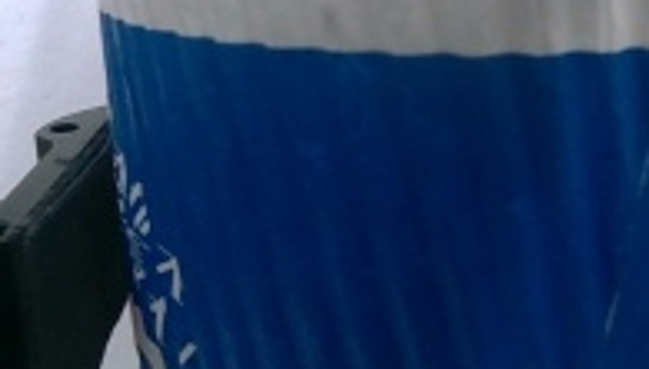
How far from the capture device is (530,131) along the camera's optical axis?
0.168 ft

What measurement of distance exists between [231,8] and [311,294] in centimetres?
2.4

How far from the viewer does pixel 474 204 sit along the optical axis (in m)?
0.053

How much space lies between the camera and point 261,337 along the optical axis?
0.063m

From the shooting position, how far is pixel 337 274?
57 millimetres

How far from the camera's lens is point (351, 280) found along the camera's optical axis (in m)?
0.057

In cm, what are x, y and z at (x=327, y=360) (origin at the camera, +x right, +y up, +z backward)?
(0.0, -1.5, -6.2)

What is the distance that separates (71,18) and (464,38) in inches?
7.42

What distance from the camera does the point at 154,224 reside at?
0.212ft

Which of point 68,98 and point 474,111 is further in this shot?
point 68,98

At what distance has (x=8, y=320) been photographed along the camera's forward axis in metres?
0.075

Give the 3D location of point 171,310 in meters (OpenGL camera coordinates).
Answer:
(-0.014, -0.012, -0.068)

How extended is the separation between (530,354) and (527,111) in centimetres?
2.1

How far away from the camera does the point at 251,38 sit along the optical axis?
0.168 feet

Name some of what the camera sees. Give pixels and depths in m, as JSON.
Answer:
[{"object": "cup", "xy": [431, 247], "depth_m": 0.055}]
